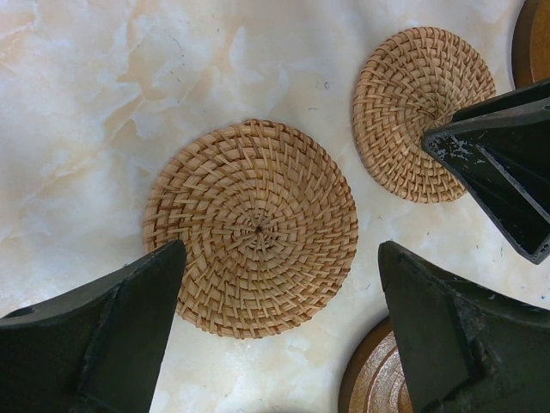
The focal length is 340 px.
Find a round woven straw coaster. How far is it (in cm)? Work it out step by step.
Position in the image: (256, 200)
Edge pixels: (206, 135), (299, 323)
Size in the image = sqrt((299 - 206)^2 + (323 - 135)^2) = 210 px
True size ≈ 10.5 cm
Distance = focal length * true size / size in the image = 340 * 10.5 / 210 = 17.0 cm
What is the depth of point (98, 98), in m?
0.141
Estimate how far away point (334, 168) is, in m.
0.171
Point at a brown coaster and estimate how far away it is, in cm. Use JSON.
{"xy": [531, 33], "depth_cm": 19.7}
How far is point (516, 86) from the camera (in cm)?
20.9
